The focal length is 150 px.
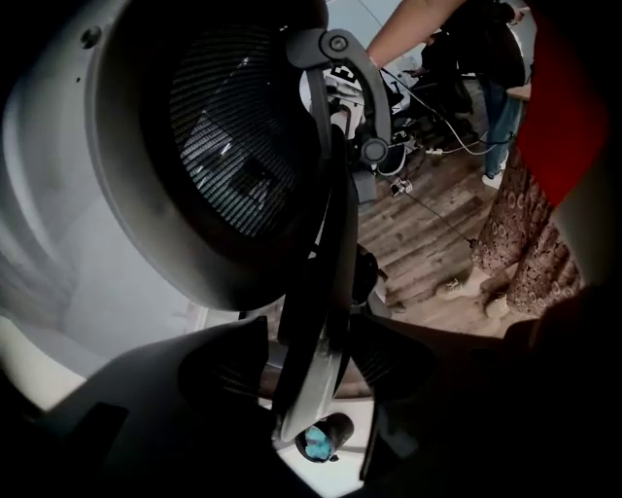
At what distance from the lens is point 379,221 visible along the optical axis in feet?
4.066

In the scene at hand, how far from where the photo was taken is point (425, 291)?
0.763m

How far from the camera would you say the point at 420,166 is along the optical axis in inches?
45.23

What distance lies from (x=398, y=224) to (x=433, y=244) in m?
0.330

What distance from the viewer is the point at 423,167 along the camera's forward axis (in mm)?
1124

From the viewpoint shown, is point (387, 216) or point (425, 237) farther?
point (387, 216)

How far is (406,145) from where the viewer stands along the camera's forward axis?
4.144ft

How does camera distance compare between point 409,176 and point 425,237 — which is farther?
point 409,176

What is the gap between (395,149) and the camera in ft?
4.284

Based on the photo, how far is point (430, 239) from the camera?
2.871 ft

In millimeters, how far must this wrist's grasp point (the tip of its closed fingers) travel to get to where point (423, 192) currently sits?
1450

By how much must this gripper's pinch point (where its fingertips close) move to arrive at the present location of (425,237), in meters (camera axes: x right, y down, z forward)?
(0.819, -0.126, 0.795)

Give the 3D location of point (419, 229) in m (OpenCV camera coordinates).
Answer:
(0.822, -0.142, 0.961)

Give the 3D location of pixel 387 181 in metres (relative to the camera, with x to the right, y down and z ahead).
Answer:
(0.803, -0.699, 1.366)

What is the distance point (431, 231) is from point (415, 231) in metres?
0.123

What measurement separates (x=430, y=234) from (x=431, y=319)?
581 mm

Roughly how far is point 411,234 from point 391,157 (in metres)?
0.986

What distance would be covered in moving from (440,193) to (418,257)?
0.613 metres

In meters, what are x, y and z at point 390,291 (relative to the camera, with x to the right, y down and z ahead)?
(0.545, 0.300, 0.917)

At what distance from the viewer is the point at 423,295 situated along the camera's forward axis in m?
0.761

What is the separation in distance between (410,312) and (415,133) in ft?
6.694

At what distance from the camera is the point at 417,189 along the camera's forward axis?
109.6 cm
